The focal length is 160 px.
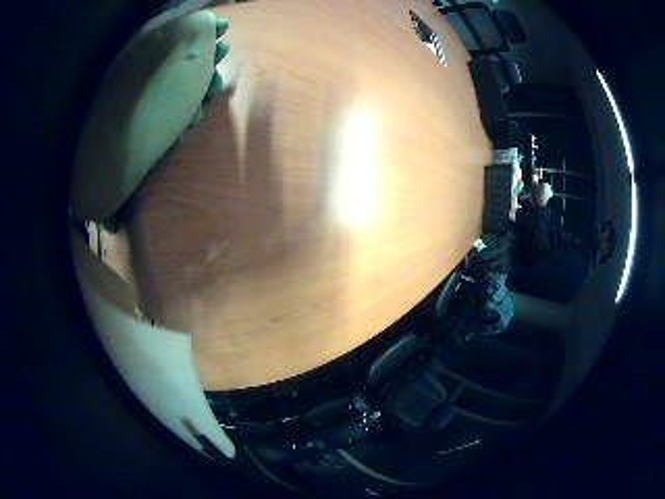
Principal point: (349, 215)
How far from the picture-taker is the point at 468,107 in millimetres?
411

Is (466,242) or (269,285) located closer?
(269,285)

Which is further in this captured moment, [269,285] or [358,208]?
[358,208]

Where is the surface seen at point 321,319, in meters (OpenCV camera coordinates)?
(-0.034, 0.126, 0.157)

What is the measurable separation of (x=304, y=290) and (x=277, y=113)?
163 millimetres

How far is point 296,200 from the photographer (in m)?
0.126

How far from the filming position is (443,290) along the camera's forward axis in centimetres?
119.5

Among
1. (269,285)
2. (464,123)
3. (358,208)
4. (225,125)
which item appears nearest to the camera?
(225,125)

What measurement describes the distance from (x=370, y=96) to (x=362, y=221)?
14.7 centimetres

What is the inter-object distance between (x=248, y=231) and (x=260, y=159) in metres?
0.057

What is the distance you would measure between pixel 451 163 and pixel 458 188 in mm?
82

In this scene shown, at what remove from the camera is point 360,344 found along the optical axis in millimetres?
206

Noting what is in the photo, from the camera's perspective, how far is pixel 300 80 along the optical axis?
107mm

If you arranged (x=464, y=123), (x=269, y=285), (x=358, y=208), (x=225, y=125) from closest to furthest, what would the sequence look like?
(x=225, y=125)
(x=269, y=285)
(x=358, y=208)
(x=464, y=123)

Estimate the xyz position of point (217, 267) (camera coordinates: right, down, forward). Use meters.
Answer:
(-0.104, 0.043, 0.092)

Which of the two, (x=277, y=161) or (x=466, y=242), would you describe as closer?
(x=277, y=161)

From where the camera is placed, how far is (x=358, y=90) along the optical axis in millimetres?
143

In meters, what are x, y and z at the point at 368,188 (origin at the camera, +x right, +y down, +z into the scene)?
(0.021, -0.026, 0.170)

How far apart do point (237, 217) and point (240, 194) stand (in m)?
0.017

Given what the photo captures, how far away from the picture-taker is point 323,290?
0.154 meters

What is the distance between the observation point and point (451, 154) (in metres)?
0.308

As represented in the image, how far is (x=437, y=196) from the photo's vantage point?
0.277 m

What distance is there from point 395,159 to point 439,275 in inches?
13.26
